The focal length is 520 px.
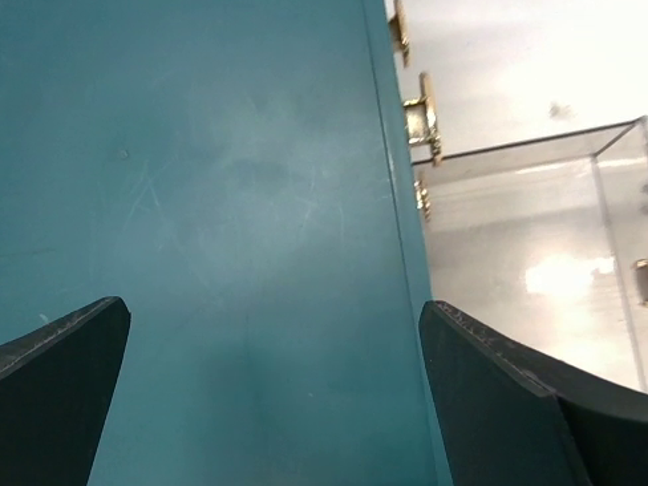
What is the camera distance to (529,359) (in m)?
0.10

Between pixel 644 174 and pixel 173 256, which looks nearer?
pixel 173 256

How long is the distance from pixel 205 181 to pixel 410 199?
80mm

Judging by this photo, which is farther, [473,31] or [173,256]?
[473,31]

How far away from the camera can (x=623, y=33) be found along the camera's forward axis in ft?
1.32

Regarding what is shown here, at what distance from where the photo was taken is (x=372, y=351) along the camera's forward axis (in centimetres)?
18.3

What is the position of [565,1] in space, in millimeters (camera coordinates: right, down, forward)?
(187, -187, 414)

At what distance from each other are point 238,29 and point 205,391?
143 mm

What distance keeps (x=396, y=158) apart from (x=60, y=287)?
14.5 centimetres

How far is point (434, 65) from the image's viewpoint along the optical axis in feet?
1.40

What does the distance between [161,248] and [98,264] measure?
0.094 ft

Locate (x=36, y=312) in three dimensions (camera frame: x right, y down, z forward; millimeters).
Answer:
(-121, 29, 209)

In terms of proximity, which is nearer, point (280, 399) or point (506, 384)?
point (506, 384)

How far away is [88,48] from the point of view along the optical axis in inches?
8.66

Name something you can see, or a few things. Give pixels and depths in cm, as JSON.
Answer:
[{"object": "open drawer", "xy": [563, 256], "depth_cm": 39.1}]

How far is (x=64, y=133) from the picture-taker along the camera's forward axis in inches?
8.54

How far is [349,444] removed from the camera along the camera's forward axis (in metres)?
0.18

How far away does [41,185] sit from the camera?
0.708 feet
